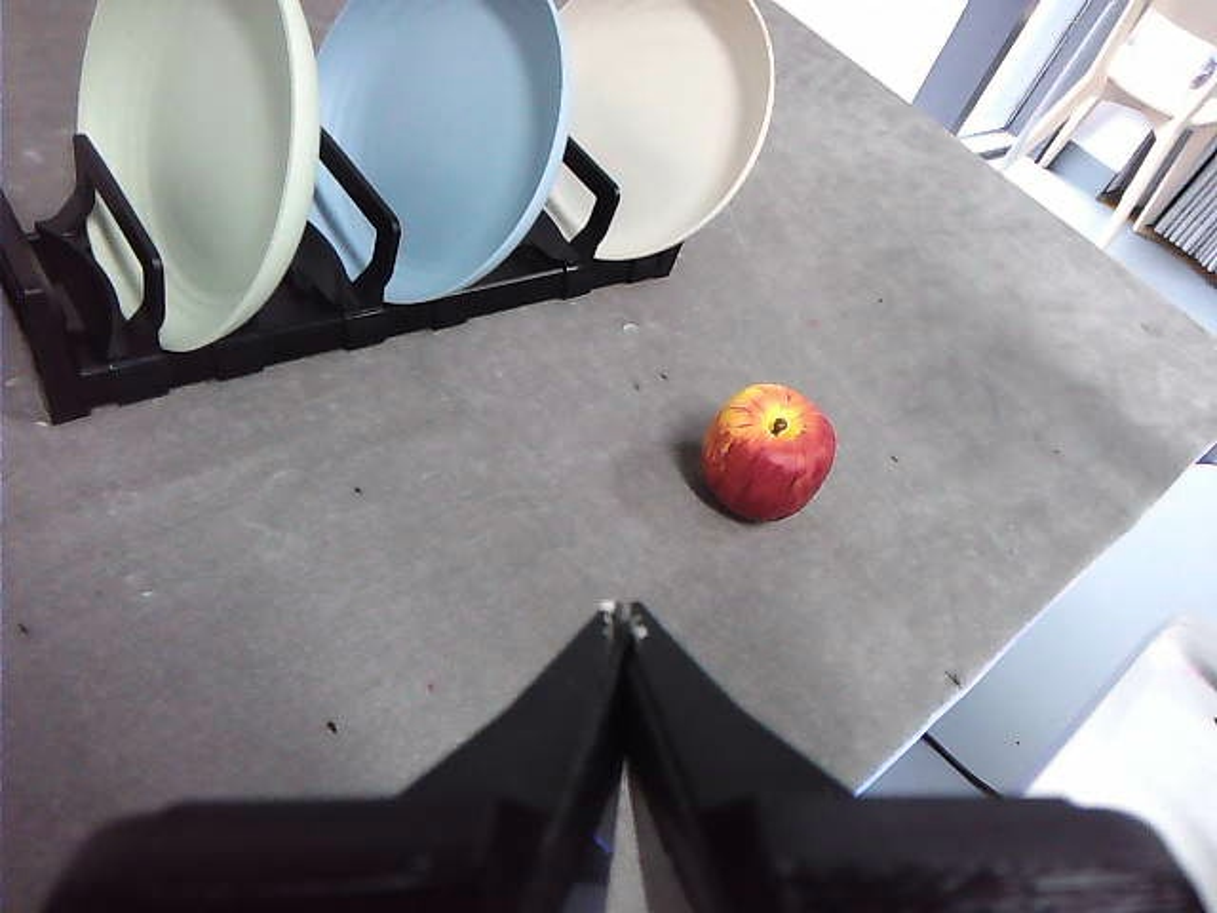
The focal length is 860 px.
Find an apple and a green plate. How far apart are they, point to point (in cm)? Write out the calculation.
Apple: pixel (771, 451), depth ≈ 45.8 cm
Green plate: pixel (200, 156), depth ≈ 42.8 cm
Offset across the image ≈ 32.1 cm
Depth offset = 45.8 − 42.8 = 3.0 cm
Straight-line distance = √(offset across the image² + depth offset²) = √(32.1² + 3.0²) = 32.2 cm
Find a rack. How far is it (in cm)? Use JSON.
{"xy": [115, 350], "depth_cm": 41.1}
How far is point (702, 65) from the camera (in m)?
0.58
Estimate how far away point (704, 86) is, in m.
0.58
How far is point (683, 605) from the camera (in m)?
0.45
